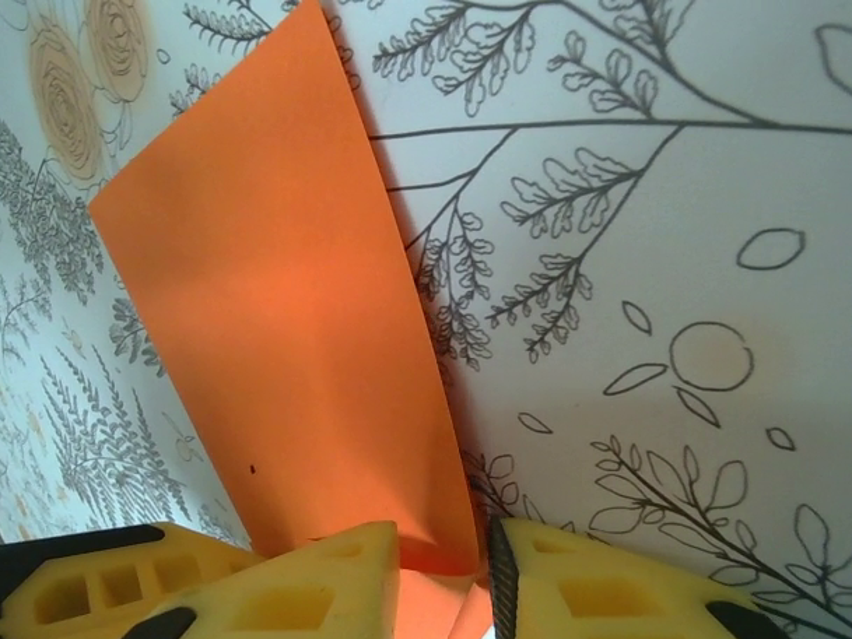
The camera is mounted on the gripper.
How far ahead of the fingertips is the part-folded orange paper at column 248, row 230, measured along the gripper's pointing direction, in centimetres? Approx. 3.9 cm.
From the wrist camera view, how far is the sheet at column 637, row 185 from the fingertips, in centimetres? Approx. 6.5 cm.
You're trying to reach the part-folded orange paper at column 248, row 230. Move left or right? Left.
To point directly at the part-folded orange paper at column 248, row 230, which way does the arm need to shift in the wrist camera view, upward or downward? Up.
